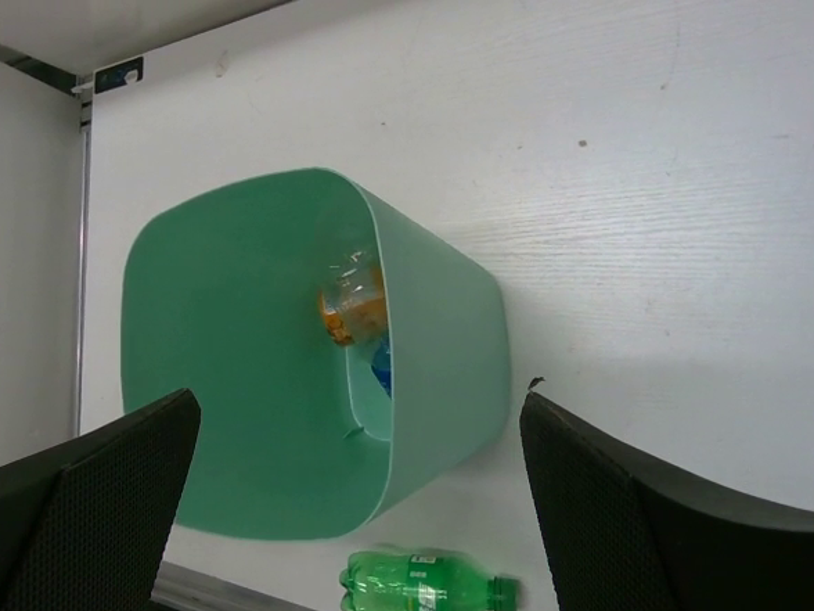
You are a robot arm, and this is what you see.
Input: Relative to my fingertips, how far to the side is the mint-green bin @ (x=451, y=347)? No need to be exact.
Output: 5 cm to the right.
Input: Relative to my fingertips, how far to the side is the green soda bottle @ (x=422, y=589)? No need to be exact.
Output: 4 cm to the right.
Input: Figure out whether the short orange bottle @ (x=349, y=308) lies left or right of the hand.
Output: Left.
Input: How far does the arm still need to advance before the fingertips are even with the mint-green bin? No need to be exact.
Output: 13 cm.
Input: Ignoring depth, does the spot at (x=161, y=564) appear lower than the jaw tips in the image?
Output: Yes.
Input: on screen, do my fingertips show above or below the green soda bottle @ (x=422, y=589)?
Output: Above.
